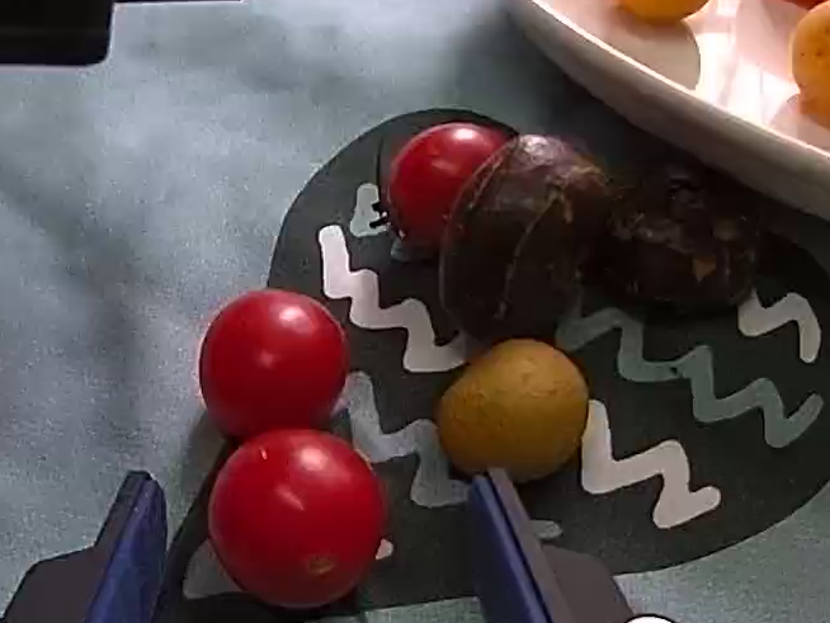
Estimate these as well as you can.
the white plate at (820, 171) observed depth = 13.3 centimeters
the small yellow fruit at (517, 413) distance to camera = 12.9 centimeters
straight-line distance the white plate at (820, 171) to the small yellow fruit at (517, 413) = 8.1 centimeters
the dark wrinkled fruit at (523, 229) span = 4.2 centimeters
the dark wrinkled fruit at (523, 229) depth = 13.8 centimeters
